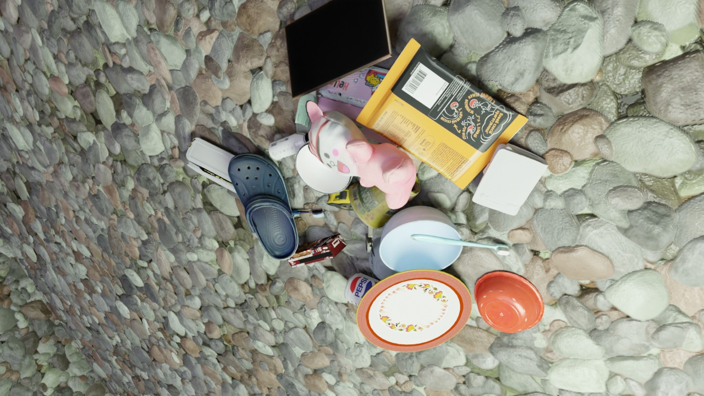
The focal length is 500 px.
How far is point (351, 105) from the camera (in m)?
0.859
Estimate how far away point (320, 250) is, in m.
1.118
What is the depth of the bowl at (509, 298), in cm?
92.9
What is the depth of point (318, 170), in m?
0.943
